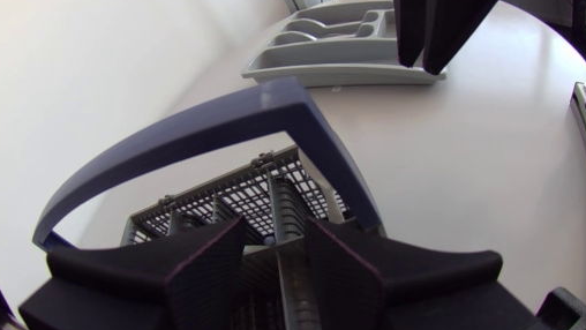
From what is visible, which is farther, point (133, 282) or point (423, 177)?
point (423, 177)

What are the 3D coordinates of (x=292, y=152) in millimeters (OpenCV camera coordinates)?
(0, -9, 196)

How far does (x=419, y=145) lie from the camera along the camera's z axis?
285 mm

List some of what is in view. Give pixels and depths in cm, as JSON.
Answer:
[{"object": "inner partition", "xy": [284, 248], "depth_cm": 15.7}]

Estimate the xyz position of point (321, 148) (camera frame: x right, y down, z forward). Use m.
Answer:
(0.009, -0.005, 0.085)

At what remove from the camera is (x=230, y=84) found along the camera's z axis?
1.957ft

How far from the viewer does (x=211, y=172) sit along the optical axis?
0.412 meters

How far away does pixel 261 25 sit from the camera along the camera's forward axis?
0.962 meters

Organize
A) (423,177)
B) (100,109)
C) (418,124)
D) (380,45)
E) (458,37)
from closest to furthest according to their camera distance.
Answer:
1. (458,37)
2. (423,177)
3. (418,124)
4. (380,45)
5. (100,109)

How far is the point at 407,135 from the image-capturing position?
0.987 ft

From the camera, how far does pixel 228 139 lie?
0.075 metres

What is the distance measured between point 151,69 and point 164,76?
0.046 m

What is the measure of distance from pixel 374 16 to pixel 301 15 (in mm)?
212

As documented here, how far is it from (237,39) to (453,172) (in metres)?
0.864

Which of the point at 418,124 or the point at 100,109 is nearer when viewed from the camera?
the point at 418,124

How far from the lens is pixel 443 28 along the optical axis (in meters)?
0.117

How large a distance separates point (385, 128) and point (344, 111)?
0.075m

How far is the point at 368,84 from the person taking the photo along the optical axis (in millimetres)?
386
